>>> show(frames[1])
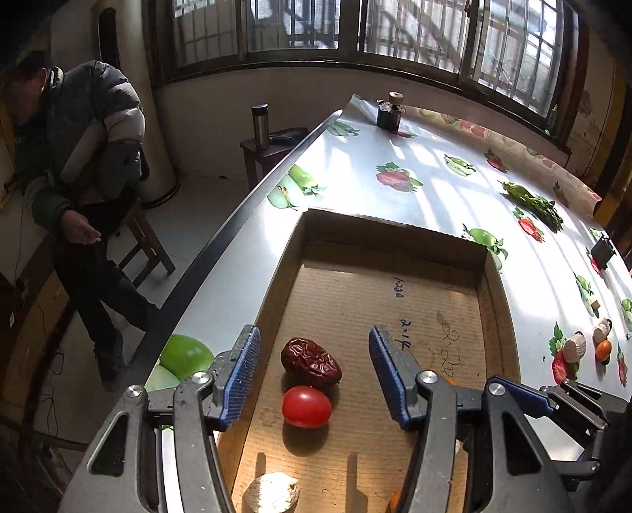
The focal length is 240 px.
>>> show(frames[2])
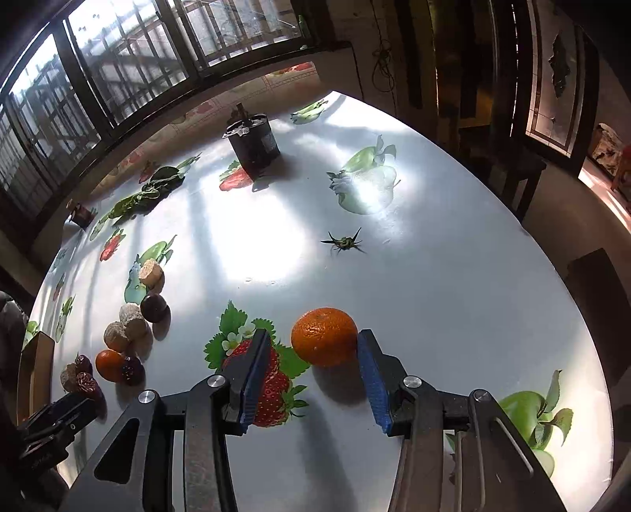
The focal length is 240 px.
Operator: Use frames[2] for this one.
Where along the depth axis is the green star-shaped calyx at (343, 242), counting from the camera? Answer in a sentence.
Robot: In camera coordinates, the green star-shaped calyx at (343, 242) has a depth of 18.2 cm.
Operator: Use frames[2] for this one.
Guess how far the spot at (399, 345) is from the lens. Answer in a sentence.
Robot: The camera sees the spot at (399, 345) at a depth of 13.0 cm.
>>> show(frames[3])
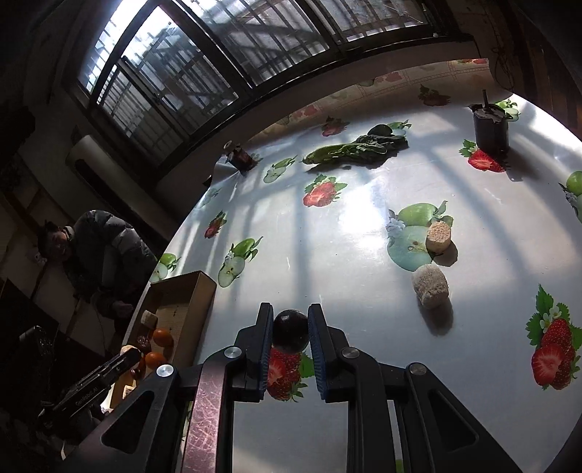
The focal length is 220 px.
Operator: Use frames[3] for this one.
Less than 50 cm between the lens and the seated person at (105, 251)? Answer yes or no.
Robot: no
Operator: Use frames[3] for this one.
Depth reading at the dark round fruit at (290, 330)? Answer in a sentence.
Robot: The photo places the dark round fruit at (290, 330) at a depth of 11.1 cm.
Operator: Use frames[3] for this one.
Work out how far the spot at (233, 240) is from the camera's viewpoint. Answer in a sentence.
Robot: From where the picture was taken, the spot at (233, 240) is about 39.6 cm away.
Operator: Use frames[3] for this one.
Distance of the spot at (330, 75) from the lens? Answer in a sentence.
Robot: Looking through the camera, the spot at (330, 75) is about 83.9 cm away.
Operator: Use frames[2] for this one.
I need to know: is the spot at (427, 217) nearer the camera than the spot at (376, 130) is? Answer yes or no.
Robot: yes
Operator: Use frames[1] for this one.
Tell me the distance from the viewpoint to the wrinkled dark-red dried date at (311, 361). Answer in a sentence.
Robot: The range from the camera to the wrinkled dark-red dried date at (311, 361) is 15.4 cm.
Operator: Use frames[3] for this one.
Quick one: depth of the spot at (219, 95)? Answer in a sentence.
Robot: Looking through the camera, the spot at (219, 95) is about 117.2 cm away.
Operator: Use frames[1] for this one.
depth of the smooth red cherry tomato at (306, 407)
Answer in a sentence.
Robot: As far as I can tell, the smooth red cherry tomato at (306, 407) is 13.2 cm from the camera.
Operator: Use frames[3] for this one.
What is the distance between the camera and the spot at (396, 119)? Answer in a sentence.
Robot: Measured from the camera, the spot at (396, 119) is 36.2 cm away.
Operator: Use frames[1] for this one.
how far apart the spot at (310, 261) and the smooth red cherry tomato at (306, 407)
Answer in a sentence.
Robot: The smooth red cherry tomato at (306, 407) lies at a distance from the spot at (310, 261) of about 13.8 cm.
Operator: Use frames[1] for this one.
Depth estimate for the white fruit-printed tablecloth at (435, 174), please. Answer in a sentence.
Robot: The depth of the white fruit-printed tablecloth at (435, 174) is 36.8 cm.
